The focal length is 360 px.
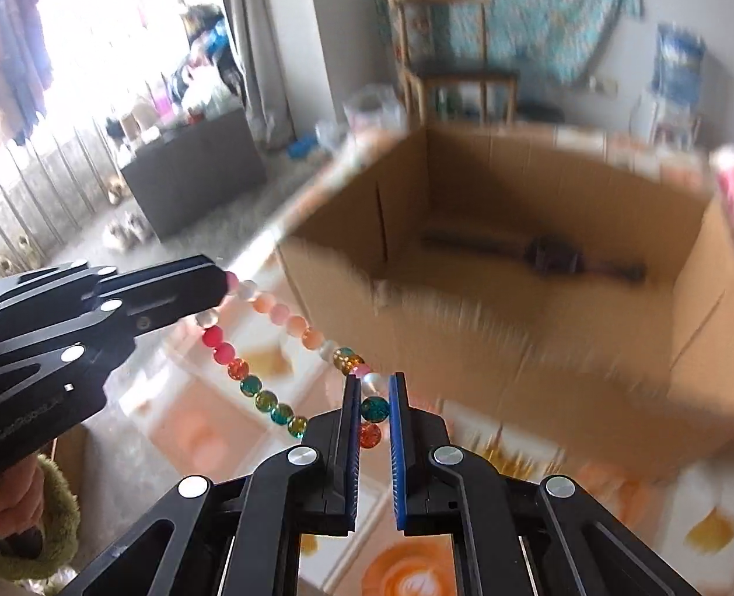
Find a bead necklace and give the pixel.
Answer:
(277,365)

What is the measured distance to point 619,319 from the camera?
25.4 cm

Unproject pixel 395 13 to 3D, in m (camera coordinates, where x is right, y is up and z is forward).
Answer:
(0.110, 1.253, 1.209)

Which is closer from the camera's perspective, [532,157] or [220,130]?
[532,157]

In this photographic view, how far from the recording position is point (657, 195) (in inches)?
7.93

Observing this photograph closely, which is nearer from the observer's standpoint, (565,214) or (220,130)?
(565,214)

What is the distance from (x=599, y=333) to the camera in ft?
0.817

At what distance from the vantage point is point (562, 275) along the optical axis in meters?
0.293

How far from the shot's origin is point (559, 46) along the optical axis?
1183 millimetres

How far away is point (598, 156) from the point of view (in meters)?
0.217

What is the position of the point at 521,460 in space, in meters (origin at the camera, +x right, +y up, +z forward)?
(0.100, -0.107, 0.203)

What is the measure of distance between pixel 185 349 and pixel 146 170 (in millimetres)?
1139

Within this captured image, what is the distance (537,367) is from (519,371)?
0.043 feet

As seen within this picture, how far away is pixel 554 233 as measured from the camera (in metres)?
0.280

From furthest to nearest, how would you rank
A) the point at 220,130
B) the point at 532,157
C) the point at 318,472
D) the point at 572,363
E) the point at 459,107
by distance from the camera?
the point at 459,107, the point at 220,130, the point at 532,157, the point at 572,363, the point at 318,472

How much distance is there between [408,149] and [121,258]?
151.0 cm

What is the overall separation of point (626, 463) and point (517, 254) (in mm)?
208

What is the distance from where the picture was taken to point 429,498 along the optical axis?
0.213 feet
